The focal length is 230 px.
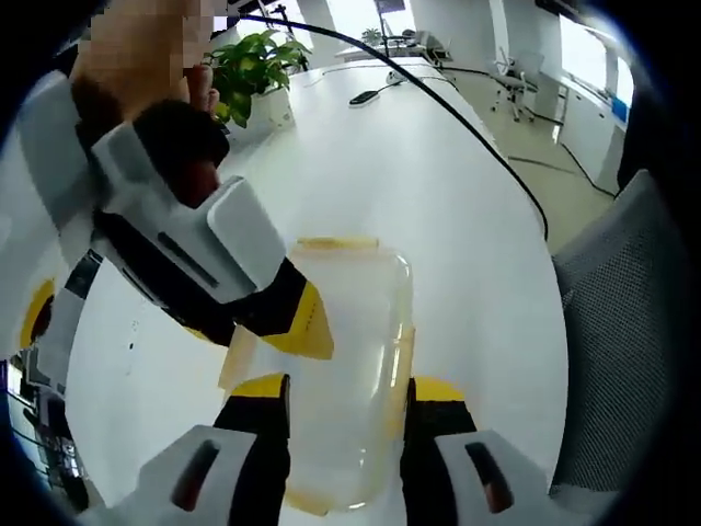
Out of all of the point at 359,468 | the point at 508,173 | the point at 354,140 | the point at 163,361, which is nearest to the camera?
the point at 359,468

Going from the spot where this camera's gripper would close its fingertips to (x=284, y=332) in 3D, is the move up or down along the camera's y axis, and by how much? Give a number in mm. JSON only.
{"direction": "up", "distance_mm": 29}

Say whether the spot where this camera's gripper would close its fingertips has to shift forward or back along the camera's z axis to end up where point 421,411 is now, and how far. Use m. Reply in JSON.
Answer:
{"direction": "back", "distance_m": 0.052}

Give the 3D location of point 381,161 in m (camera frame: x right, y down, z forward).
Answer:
(0.053, -0.167, 0.324)

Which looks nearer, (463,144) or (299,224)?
(299,224)

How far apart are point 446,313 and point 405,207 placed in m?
0.136

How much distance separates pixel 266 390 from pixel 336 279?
15.1cm

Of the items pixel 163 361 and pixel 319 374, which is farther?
pixel 163 361

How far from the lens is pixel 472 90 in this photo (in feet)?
8.430

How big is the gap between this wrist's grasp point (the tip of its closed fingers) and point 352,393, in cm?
6.8

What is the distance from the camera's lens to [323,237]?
0.265 m

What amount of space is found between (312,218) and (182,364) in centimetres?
25.1

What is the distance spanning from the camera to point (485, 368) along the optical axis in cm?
15.7

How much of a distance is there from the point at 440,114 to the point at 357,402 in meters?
0.542

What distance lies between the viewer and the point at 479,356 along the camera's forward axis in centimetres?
16.4

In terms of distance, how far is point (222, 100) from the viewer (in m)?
0.347

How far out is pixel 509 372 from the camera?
14.9 centimetres

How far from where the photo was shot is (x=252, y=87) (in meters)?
0.372

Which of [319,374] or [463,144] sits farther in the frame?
[463,144]

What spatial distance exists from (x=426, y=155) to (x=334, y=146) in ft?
0.549

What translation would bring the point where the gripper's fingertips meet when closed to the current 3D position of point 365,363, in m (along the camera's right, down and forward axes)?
(0.018, 0.026, 0.058)

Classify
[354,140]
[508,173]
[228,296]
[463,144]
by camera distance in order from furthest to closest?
[354,140] → [463,144] → [508,173] → [228,296]

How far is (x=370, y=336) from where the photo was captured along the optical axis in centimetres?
19.3

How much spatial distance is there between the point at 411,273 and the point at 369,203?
11.3 centimetres

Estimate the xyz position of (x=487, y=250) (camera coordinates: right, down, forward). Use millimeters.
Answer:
(148, -22, 212)

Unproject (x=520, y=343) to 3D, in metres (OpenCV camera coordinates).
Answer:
(0.155, 0.064, 0.157)

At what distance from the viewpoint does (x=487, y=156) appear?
0.961 ft
